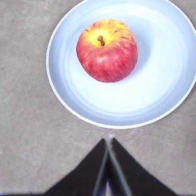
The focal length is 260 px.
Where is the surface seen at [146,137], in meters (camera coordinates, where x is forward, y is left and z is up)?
(0.319, -0.060, -0.049)

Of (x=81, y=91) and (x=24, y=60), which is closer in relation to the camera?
(x=81, y=91)

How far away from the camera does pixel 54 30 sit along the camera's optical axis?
35.8 cm

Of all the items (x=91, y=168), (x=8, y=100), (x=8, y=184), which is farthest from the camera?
(x=8, y=100)

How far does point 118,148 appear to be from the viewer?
115mm

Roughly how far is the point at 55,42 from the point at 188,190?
25.3 cm

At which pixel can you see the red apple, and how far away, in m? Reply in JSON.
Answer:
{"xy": [107, 50], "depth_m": 0.287}

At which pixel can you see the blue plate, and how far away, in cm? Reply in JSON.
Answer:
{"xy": [162, 81], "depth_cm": 33.7}

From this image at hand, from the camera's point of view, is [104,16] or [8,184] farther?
[104,16]

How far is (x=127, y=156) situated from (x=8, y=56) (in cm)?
32.1

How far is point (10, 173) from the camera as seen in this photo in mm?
328

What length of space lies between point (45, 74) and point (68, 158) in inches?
4.78

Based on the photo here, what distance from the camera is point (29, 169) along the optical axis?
12.86 inches

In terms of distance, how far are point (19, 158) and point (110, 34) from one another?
19.1 cm

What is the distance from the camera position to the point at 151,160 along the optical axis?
31.0 centimetres

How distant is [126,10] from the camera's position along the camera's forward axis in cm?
37.0

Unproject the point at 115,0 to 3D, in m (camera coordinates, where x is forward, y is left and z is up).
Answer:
(0.366, -0.024, 0.138)

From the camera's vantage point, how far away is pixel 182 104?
0.33 meters

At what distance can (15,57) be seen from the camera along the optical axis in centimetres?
38.0
